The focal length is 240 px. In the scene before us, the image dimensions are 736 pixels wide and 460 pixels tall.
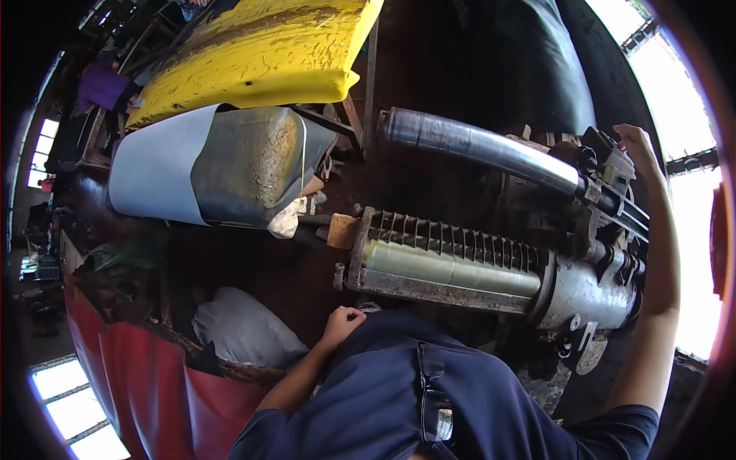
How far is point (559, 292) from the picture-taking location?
24.4 centimetres

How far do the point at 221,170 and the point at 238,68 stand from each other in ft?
1.164

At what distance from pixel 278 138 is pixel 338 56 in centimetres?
26.7

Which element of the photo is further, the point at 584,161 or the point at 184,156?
the point at 184,156

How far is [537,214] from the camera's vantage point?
0.417m

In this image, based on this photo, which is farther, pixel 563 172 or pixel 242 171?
pixel 242 171

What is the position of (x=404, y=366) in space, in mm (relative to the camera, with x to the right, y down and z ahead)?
(39, 137, 230)

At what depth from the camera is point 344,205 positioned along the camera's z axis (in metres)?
1.277

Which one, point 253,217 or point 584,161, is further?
point 253,217

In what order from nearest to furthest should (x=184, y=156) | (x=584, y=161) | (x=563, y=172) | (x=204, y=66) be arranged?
1. (x=563, y=172)
2. (x=584, y=161)
3. (x=184, y=156)
4. (x=204, y=66)

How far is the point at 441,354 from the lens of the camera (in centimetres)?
23.9

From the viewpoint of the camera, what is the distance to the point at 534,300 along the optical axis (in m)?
0.259

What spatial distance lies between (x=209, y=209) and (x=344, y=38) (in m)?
0.589

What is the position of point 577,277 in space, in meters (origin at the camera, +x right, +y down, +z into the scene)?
(0.310, 0.055, 0.246)

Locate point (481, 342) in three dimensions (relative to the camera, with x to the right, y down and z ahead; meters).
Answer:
(0.649, 0.593, 1.171)

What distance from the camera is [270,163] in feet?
1.594

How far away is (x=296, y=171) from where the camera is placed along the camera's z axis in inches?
23.64

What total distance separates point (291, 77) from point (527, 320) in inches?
28.41

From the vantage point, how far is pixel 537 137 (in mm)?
508

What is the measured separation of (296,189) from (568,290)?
2.050 ft

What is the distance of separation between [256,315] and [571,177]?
4.542ft

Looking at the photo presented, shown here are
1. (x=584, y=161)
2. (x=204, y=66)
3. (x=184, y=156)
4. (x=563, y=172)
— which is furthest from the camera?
(x=204, y=66)

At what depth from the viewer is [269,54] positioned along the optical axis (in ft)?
1.584
